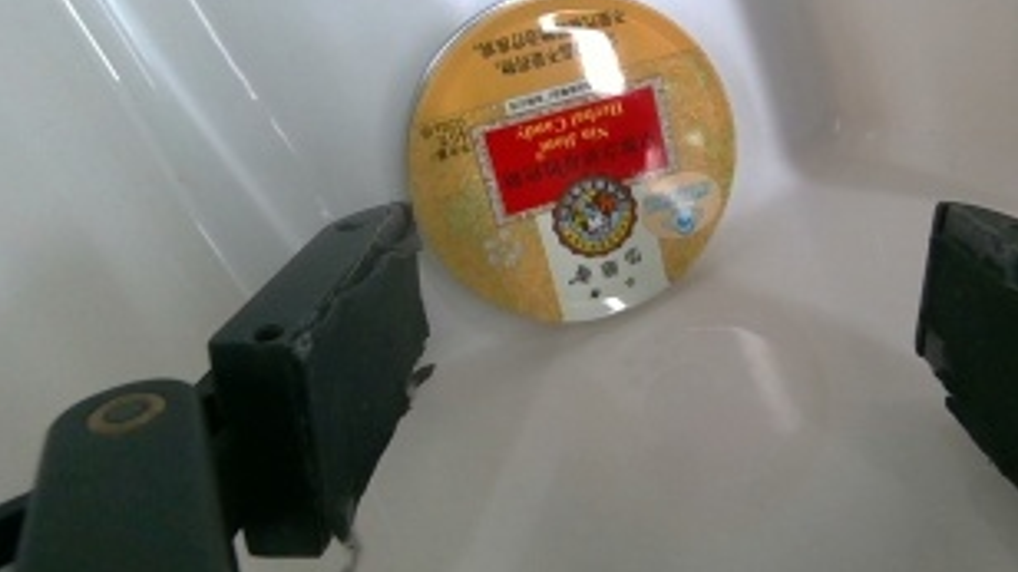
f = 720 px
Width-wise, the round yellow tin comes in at 6.8 cm.
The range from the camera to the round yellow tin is 14.8 cm.
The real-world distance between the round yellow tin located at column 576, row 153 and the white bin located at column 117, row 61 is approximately 9.4 cm.
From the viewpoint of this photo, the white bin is 14.3 cm away.
